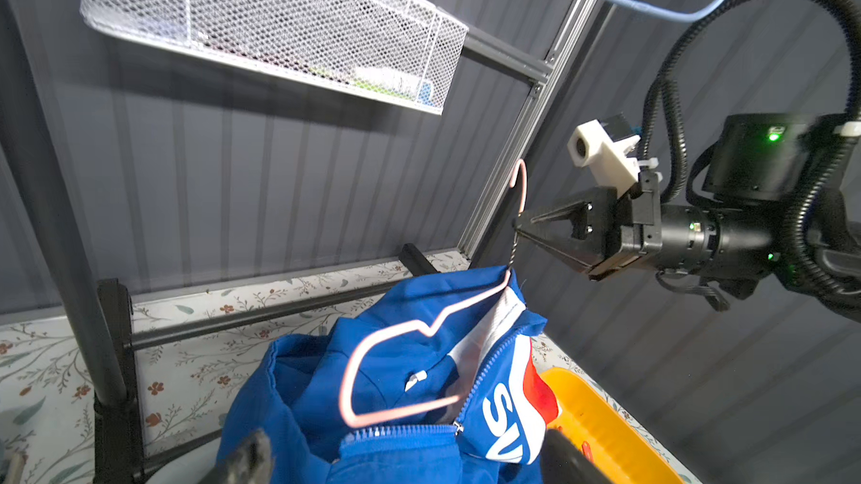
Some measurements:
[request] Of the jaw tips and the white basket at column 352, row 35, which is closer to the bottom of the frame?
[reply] The jaw tips are closer to the bottom edge than the white basket at column 352, row 35.
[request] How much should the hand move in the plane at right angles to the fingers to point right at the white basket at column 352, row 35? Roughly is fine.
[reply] About 6cm to the left and 14cm up.
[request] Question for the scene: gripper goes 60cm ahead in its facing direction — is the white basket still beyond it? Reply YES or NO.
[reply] NO
